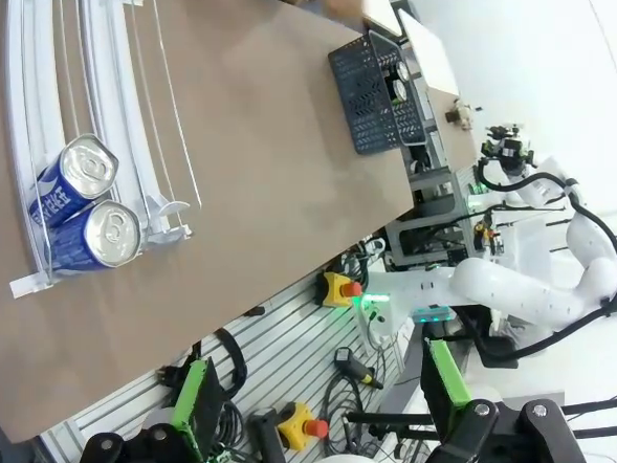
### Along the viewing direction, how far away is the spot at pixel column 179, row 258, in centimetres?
47.8 centimetres

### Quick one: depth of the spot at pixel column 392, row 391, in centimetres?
116.4 centimetres

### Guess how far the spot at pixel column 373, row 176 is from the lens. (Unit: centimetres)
99.2 centimetres

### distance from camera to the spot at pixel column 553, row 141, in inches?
132.9 inches

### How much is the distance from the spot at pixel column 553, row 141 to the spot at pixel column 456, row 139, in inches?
58.9 inches

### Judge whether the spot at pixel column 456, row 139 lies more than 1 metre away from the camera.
yes

